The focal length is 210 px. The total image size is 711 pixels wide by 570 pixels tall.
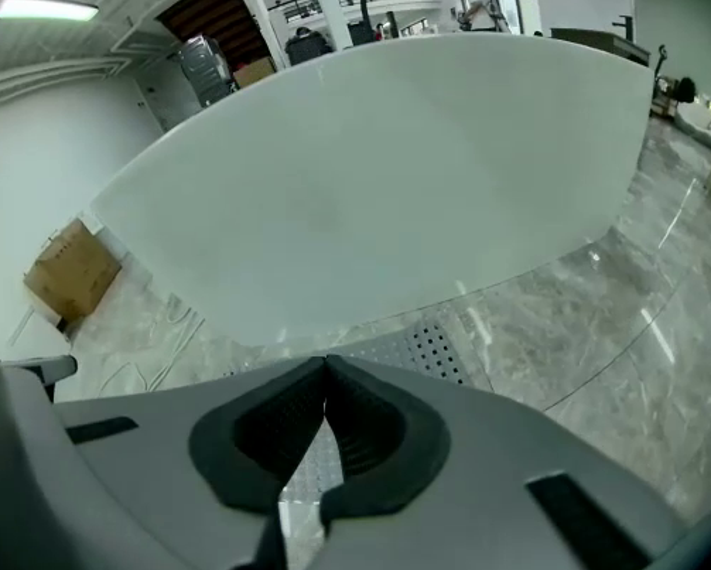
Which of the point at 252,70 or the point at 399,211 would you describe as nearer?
the point at 399,211

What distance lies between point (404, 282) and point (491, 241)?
0.210 metres

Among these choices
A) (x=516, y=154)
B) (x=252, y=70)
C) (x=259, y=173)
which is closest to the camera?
(x=259, y=173)

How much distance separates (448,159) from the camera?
10.60 inches

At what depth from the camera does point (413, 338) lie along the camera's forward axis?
53.1 cm

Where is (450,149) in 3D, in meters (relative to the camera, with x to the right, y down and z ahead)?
(0.141, -0.186, 0.257)

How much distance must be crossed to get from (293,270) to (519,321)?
555 millimetres

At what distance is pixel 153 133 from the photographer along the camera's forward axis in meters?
2.232

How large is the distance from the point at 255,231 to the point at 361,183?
183mm

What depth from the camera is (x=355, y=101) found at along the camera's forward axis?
0.630 feet

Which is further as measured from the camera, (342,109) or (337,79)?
(342,109)

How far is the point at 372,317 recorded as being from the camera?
574 millimetres

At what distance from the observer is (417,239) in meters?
0.385

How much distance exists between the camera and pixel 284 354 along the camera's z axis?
1.907 ft

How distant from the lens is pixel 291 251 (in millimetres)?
355

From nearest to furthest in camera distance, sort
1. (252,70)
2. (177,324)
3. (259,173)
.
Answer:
(259,173) < (177,324) < (252,70)

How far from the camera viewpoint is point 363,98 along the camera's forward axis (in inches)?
7.51

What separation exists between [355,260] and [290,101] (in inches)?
11.14

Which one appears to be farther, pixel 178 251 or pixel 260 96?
pixel 178 251

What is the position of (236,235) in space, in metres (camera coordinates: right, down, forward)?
(-0.194, -0.077, 0.308)

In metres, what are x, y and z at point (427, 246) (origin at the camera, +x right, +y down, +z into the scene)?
(0.141, -0.071, 0.404)

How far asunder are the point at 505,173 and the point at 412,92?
0.220 m

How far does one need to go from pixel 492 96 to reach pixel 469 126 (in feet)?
0.181
